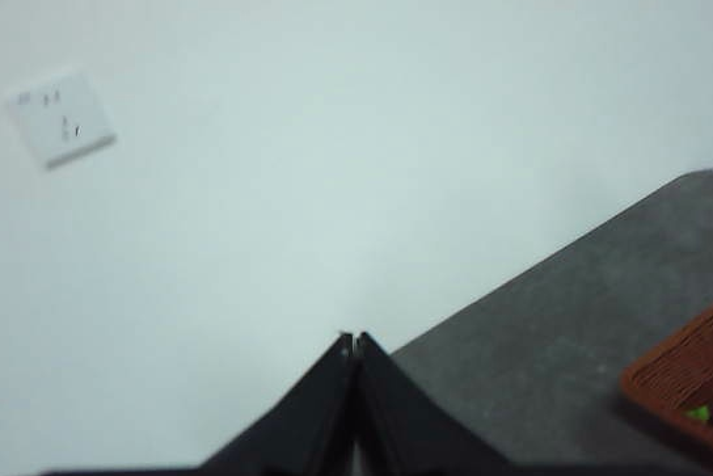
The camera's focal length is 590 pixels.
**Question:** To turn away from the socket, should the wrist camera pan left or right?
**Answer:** right

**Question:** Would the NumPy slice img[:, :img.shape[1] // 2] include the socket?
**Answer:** yes

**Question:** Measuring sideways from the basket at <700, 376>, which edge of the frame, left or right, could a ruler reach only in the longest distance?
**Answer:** left

